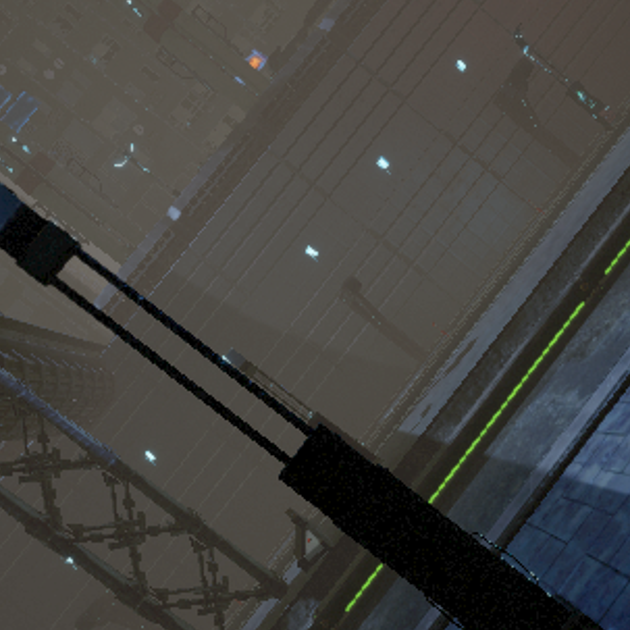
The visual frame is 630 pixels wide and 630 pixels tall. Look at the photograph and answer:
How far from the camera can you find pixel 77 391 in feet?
87.5

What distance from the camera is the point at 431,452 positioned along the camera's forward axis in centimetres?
1656

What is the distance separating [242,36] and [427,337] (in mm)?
26116

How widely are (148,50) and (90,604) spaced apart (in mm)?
33545

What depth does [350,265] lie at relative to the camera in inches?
1275

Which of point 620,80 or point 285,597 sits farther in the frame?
point 620,80

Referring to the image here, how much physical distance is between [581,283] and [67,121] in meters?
36.5

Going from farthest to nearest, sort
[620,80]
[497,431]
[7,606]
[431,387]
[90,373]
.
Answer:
1. [620,80]
2. [7,606]
3. [90,373]
4. [431,387]
5. [497,431]

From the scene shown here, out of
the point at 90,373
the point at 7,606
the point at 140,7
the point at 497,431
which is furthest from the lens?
the point at 140,7

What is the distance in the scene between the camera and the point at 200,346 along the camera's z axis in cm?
479

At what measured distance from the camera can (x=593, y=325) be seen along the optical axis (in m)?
14.3

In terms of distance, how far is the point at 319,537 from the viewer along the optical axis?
662 inches

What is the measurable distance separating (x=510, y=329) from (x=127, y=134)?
34.4 meters

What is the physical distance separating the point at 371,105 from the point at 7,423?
21704 millimetres

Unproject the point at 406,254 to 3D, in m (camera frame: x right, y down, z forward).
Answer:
(4.53, -2.68, 32.44)

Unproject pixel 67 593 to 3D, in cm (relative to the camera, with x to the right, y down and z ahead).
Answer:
(-1144, 1312, 3043)

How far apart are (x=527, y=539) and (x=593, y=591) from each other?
70.0 inches

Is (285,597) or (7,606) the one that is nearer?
(285,597)

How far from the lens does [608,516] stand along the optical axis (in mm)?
5432

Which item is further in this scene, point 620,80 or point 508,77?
point 620,80

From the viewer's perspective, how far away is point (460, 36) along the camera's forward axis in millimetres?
34187

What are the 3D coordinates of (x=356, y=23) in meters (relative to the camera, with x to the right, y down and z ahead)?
(2.24, -13.79, 34.68)

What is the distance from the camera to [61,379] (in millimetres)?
24682
